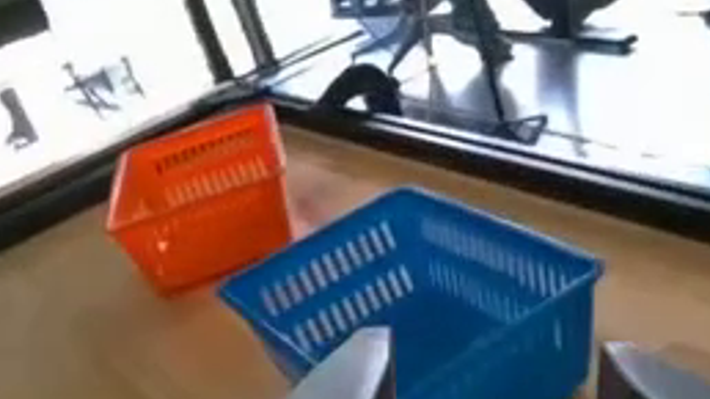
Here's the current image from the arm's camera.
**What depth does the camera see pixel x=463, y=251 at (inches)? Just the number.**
16.5

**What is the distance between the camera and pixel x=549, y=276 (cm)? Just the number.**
37.0

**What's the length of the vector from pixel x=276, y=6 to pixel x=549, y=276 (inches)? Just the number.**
141.2

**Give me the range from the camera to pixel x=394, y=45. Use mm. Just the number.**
3748

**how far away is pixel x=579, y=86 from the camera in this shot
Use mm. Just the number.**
3052

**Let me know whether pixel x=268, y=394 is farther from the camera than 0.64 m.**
No.

